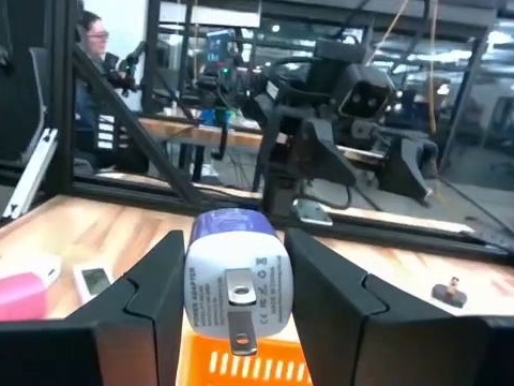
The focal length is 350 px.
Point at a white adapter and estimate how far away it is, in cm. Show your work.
Position in the image: (238, 268)
Edge pixels: (238, 209), (238, 354)
Apparent span = 354 - 209 = 145 px
Physical span ~ 4.2 cm
Depth = focal length * physical span / apparent span = 350 * 4.2 / 145 = 10.1 cm
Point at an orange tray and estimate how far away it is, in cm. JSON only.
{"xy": [276, 368], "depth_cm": 22.3}
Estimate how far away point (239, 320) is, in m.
0.096
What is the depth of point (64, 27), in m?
0.496
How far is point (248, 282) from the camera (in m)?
0.095
